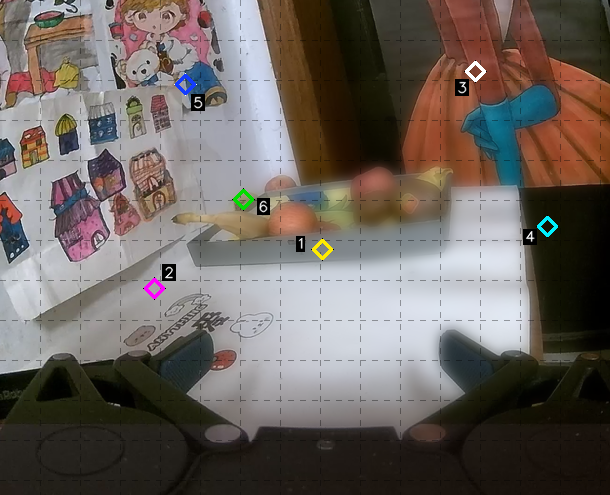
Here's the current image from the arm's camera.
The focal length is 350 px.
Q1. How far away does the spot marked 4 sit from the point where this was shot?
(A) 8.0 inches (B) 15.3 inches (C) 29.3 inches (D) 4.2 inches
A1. C

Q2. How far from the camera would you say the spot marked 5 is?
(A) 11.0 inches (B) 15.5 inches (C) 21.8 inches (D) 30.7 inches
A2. C

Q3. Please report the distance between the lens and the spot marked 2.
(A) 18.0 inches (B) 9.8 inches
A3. A

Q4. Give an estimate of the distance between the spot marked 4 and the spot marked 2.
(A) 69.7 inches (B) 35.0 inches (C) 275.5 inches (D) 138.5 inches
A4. B

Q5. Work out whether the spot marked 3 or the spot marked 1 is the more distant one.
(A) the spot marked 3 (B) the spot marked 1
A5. A

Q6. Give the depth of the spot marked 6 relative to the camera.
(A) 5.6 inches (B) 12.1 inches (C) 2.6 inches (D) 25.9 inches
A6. D

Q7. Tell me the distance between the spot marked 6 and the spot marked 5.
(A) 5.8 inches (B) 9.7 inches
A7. B

